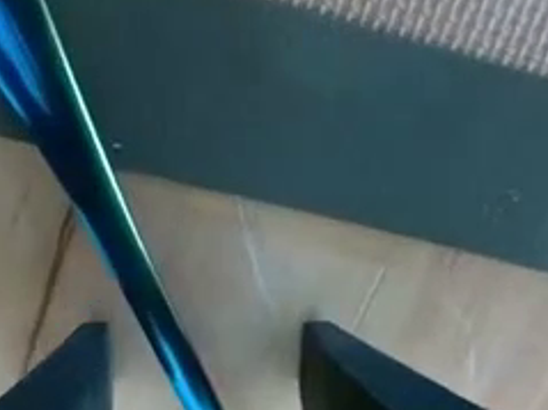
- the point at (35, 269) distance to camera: 0.09 metres
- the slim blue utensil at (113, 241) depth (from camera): 0.09 metres
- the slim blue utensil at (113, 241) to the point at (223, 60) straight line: 0.03 metres
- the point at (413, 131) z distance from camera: 0.10 metres
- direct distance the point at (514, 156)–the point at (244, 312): 0.04 metres
